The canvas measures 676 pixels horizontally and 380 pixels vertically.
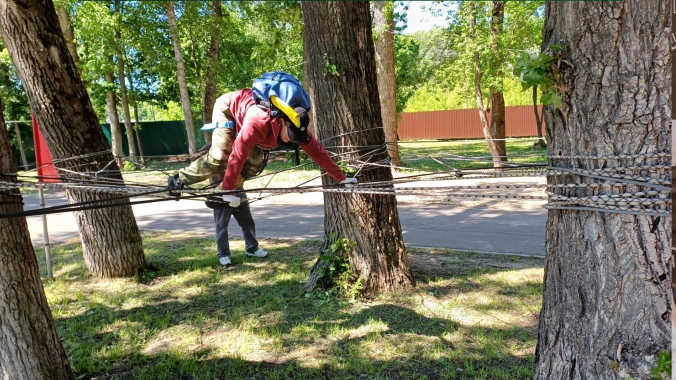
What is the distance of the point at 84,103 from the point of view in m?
5.23

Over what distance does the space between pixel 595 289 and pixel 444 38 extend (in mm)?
16541

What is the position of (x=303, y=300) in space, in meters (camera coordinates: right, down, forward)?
(-0.32, 1.01, 4.74)

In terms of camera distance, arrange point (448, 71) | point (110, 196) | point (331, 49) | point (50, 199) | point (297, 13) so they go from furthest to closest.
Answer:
point (448, 71), point (50, 199), point (297, 13), point (110, 196), point (331, 49)

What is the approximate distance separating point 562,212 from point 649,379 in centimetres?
72

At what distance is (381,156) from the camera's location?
15.8 feet

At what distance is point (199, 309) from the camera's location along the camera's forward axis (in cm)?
471

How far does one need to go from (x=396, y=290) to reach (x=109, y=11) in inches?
632

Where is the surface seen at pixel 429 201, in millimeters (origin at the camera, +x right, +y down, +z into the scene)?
(1907, 229, 10727)

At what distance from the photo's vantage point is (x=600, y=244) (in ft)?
6.82

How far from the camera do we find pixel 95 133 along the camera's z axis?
5.31 metres

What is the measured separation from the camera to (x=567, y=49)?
2031mm

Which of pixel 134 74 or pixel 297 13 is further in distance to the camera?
pixel 134 74

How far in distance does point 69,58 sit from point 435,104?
35817 mm

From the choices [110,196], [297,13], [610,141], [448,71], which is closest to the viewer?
[610,141]

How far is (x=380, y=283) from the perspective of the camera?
15.6 ft

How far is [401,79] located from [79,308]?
24354 mm

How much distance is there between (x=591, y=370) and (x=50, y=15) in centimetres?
535

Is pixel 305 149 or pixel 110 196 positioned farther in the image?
pixel 110 196

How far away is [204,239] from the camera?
25.3 feet

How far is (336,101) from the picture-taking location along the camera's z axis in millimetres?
4590

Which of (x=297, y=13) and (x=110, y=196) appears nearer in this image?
(x=110, y=196)

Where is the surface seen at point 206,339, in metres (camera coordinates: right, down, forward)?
(-1.03, 1.17, 4.05)
